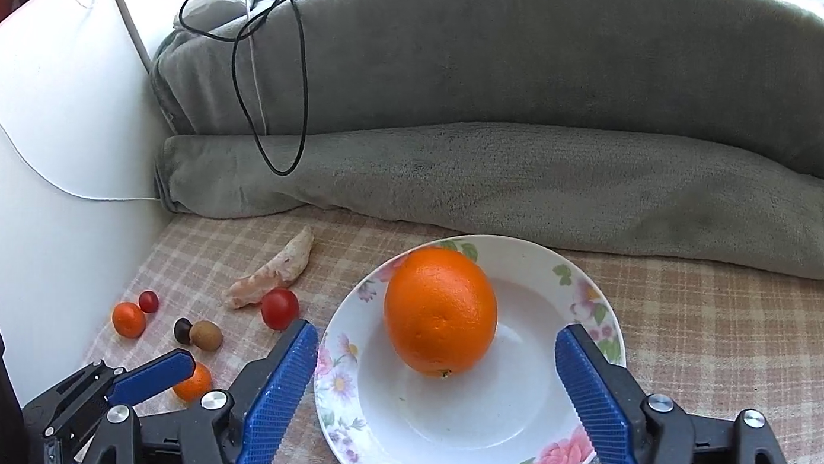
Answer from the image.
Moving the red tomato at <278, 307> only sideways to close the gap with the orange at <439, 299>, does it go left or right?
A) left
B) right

B) right

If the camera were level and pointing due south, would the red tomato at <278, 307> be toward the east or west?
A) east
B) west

A) east

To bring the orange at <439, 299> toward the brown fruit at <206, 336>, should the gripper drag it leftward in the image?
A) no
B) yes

B) yes

